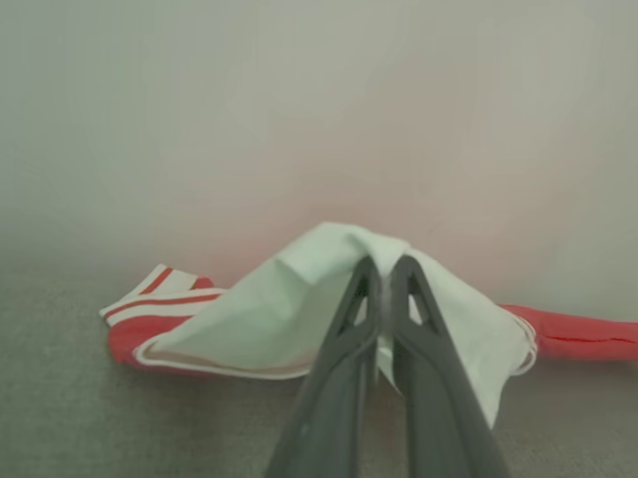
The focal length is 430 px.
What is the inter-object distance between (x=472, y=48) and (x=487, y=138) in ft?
0.237

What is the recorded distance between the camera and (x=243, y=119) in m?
0.286

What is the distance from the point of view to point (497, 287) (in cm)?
43.1

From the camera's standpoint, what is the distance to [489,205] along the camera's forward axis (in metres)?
0.371

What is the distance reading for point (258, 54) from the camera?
26.7 cm

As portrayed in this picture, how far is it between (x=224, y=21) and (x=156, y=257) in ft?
0.544

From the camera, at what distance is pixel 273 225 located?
332mm

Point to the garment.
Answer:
(257,309)

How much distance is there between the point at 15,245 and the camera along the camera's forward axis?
0.975ft

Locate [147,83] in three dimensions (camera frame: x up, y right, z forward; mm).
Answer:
(90, -98, 264)

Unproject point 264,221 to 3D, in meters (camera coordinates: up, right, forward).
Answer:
(0.013, -0.040, 0.328)

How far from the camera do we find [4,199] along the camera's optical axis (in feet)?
0.922

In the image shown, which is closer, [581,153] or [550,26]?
[550,26]

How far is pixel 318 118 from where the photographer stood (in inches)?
11.65

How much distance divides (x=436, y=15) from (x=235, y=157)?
163 millimetres

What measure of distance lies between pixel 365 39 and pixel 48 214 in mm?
230

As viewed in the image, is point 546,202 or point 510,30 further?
point 546,202

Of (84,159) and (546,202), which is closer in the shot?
(84,159)
